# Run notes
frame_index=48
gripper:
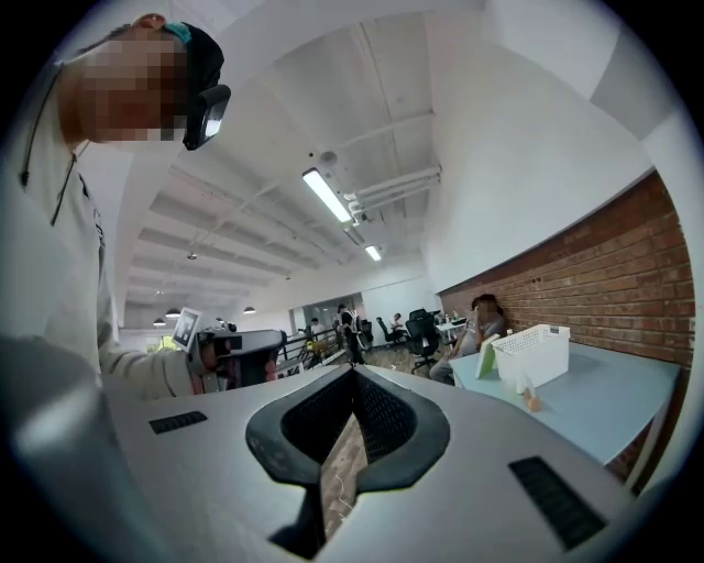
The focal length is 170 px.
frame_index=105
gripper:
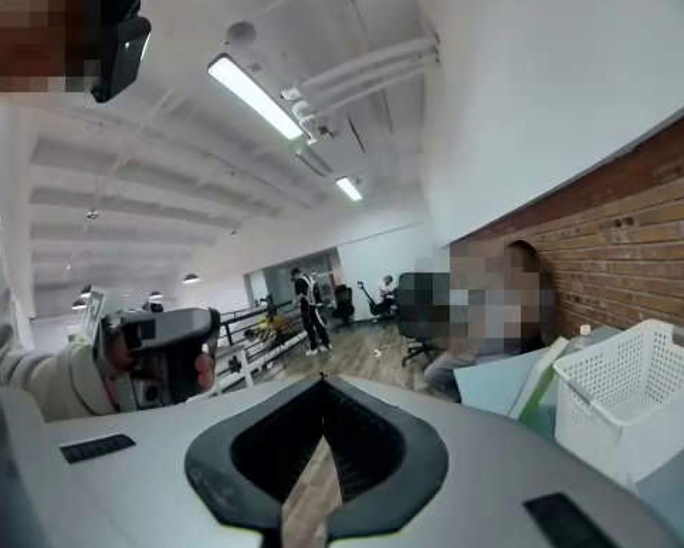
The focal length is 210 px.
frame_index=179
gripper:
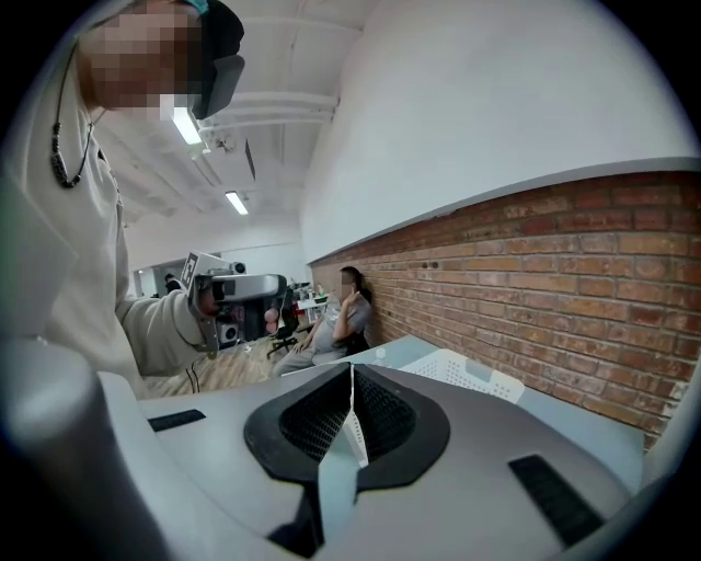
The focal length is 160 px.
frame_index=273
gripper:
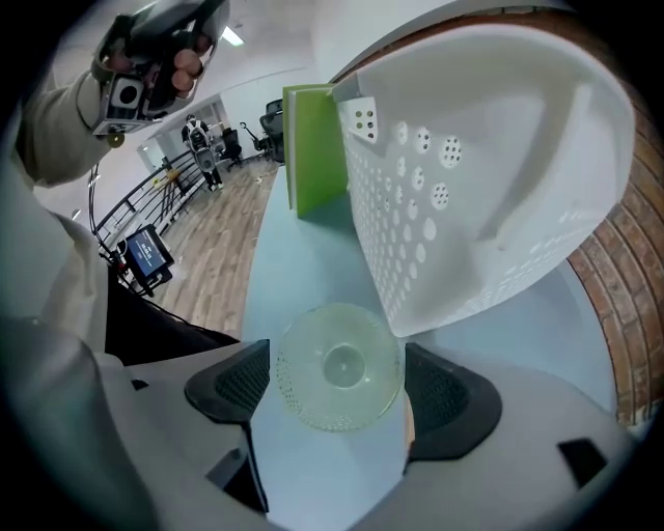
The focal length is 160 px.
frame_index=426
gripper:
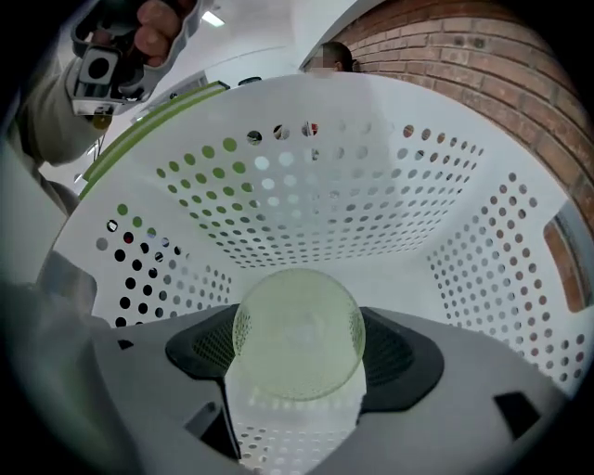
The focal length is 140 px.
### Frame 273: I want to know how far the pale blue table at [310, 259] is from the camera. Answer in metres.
0.27

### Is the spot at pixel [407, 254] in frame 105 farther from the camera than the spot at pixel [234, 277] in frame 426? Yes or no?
yes

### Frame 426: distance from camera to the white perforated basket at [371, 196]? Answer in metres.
0.12

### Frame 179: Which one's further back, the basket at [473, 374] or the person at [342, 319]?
person

